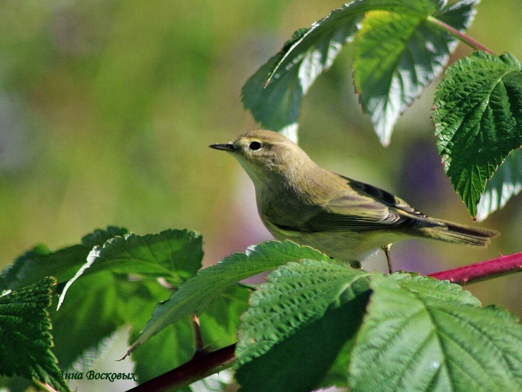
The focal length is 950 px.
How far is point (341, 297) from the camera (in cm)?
29.8
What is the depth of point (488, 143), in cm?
31.7
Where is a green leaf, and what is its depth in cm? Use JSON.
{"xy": [220, 282], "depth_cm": 32.1}
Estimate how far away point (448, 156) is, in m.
0.319
